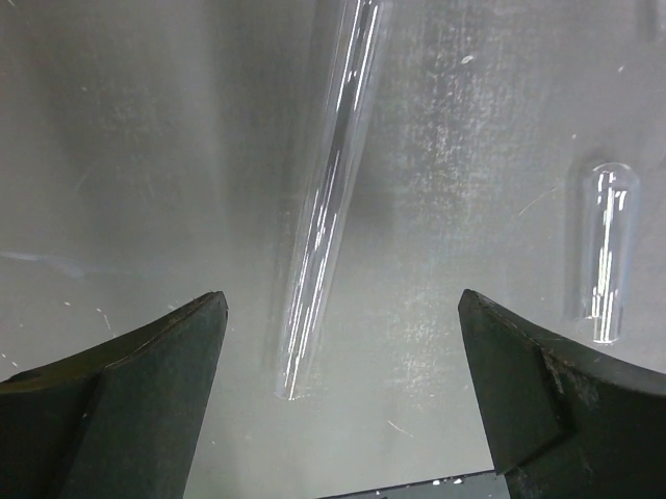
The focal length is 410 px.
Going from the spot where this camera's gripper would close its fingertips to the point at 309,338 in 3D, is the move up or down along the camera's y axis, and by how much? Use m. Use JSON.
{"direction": "down", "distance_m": 0.025}

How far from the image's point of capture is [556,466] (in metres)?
0.08

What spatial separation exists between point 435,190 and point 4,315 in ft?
0.62

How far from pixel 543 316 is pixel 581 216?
62 mm

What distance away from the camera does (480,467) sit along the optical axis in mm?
301

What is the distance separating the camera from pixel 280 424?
9.36 inches

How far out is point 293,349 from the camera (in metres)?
0.21

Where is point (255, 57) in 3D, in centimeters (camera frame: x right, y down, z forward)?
(-2.7, -6.4, 13.3)

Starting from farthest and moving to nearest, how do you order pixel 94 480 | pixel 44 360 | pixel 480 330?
pixel 44 360
pixel 480 330
pixel 94 480

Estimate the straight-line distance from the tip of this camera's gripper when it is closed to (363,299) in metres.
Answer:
0.05

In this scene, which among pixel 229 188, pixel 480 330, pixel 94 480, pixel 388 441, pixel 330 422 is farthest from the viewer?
pixel 388 441

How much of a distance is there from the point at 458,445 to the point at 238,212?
0.746ft

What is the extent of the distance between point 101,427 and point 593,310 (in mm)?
241

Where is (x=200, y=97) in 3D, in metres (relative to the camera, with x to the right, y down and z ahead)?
(-0.047, -0.052, 0.137)

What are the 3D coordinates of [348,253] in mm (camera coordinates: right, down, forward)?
(4, 1, 180)

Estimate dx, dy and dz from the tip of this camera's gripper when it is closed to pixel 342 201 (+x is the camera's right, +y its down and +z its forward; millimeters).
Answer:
(1, -39, 17)

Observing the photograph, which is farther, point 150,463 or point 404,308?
point 404,308

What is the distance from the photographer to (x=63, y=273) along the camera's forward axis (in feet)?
0.54

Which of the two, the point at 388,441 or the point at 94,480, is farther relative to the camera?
the point at 388,441

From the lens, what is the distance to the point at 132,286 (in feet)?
0.57

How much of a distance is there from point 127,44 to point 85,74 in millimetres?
17

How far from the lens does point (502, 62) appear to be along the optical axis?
0.480 ft

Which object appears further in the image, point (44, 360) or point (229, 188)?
point (44, 360)

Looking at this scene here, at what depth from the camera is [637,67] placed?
155 millimetres

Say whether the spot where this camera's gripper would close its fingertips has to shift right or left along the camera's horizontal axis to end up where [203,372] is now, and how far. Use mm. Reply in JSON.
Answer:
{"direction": "left", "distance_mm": 43}

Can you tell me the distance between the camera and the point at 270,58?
13.4cm

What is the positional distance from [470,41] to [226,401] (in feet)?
0.67
